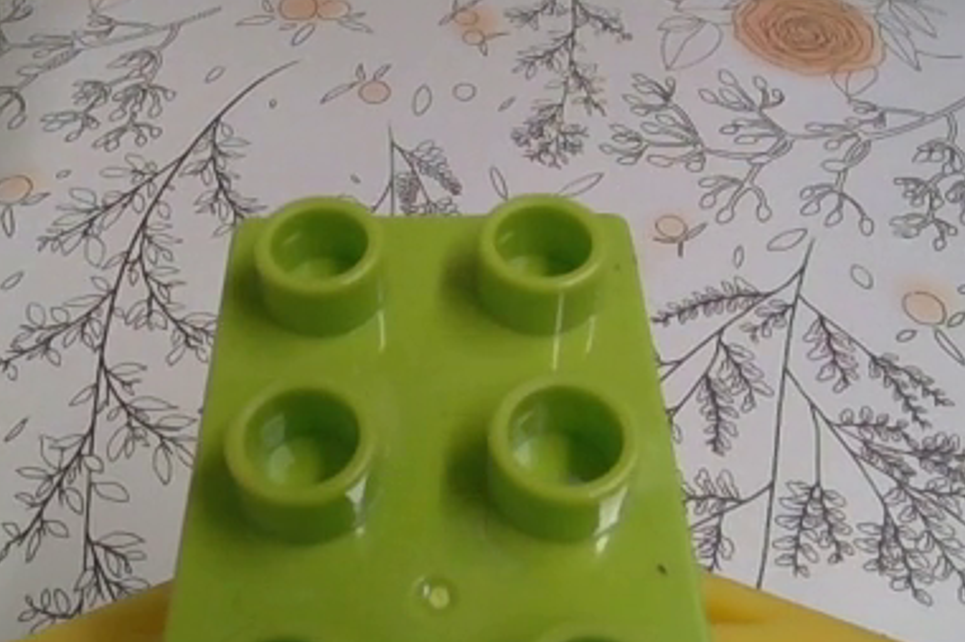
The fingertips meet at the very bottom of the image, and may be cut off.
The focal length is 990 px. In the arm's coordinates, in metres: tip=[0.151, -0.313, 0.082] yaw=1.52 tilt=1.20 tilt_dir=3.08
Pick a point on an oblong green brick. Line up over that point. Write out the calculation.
Oblong green brick: pixel (435, 531)
Going straight down, the gripper lands at: (434, 617)
Gap right in the image ~ 0.000 m
Gap up in the image ~ -0.011 m, ignoring height (the point only appears above the landing spot because of the viewpoint)
Image right, in the arm's axes = (cos(yaw), sin(yaw)) = (cos(1.52), sin(1.52)) = (0.051, 0.999)
Image up, in the arm's axes = (-sin(yaw), cos(yaw)) = (-0.999, 0.051)
Move = gap right * image right + gap up * image up = 0.000 * (0.051, 0.999) + (-0.011) * (-0.999, 0.051) = (0.011, -0.001) m
Target = tip + move = (0.151, -0.313) + (0.011, -0.001) = (0.162, -0.314) m
Length of the move = sqrt(0.011**2 + (-0.001)**2) = 0.011 m
Lined up already (within 0.02 m)? 0.011 < 0.02, so yes
